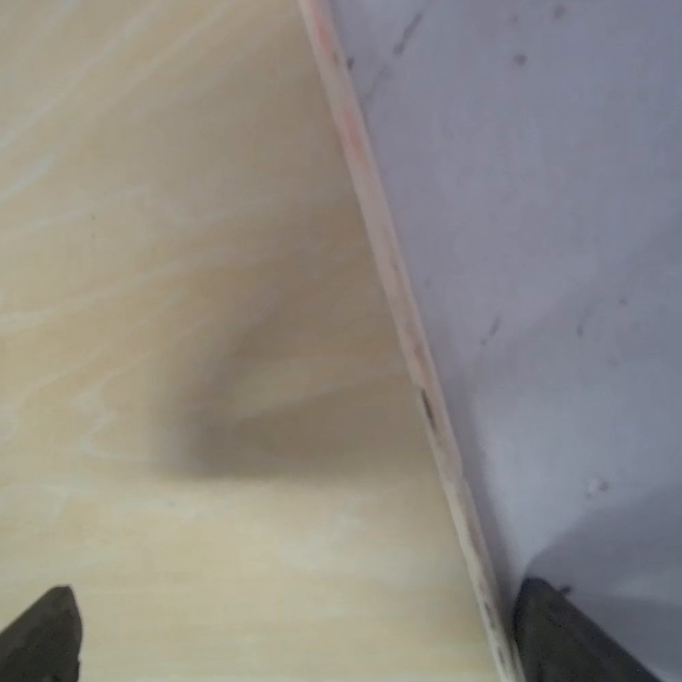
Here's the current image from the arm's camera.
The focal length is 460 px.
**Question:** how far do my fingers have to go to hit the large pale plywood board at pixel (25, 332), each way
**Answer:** left: 0.079 m, up: 0.032 m, forward: 0.058 m

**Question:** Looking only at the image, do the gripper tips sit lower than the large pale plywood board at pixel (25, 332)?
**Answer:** yes

